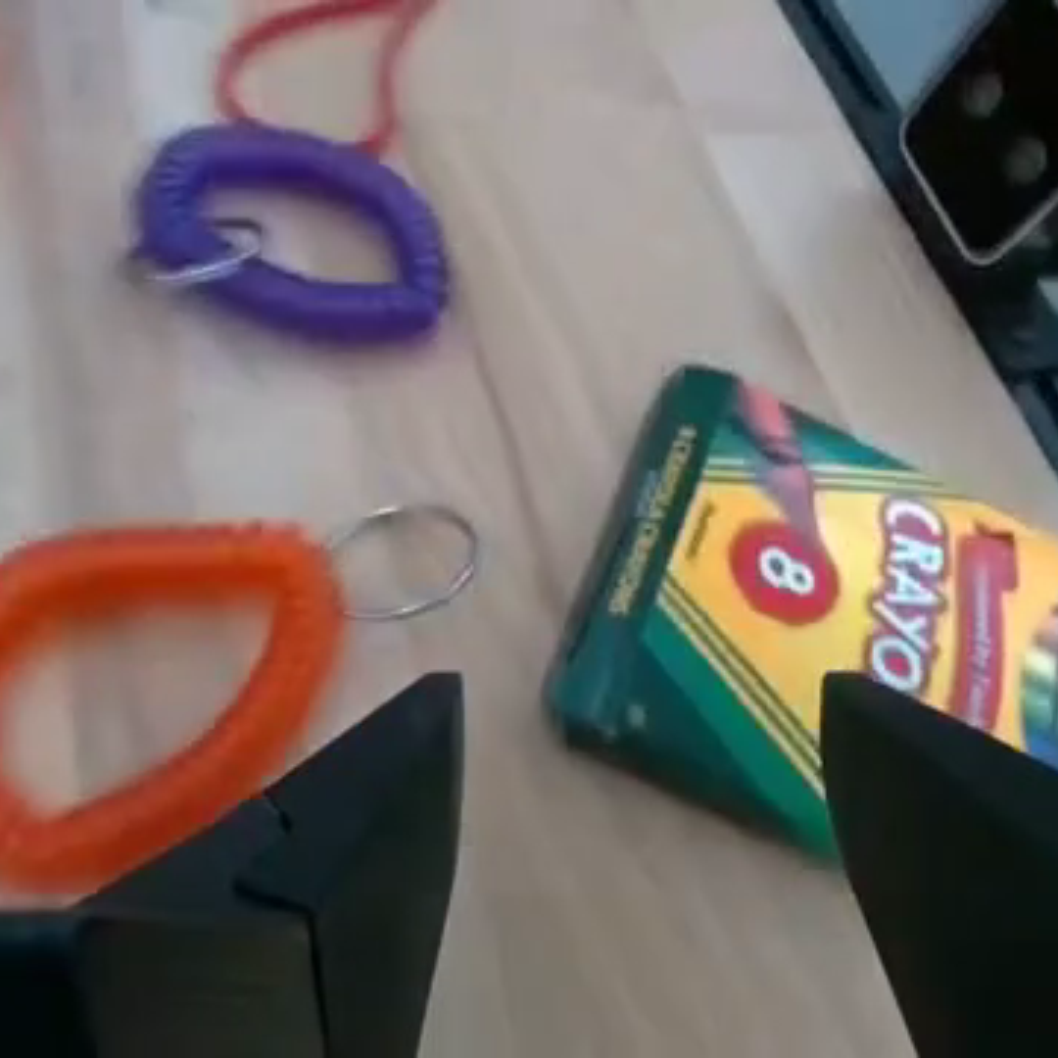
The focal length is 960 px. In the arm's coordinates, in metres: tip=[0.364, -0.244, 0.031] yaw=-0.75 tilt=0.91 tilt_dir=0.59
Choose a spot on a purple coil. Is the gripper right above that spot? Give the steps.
Purple coil: at (221, 157)
Spot straight below the gripper: (553, 786)
Offset right in the picture ~ -0.064 m
Offset up in the picture ~ 0.104 m
Picture right, in the arm's axes = (cos(yaw), sin(yaw)) = (cos(-0.75), sin(-0.75)) = (0.732, -0.682)
Picture up, in the arm's axes = (-sin(yaw), cos(yaw)) = (0.682, 0.732)
Move = offset right * picture right + offset up * picture up = -0.064 * (0.732, -0.682) + 0.104 * (0.682, 0.732) = (0.024, 0.120) m
Target = tip + move = (0.364, -0.244) + (0.024, 0.120) = (0.388, -0.124) m
Length of the move = sqrt(0.024**2 + 0.120**2) = 0.122 m
Lined up (within 0.02 m)? 0.122 >= 0.02, so no
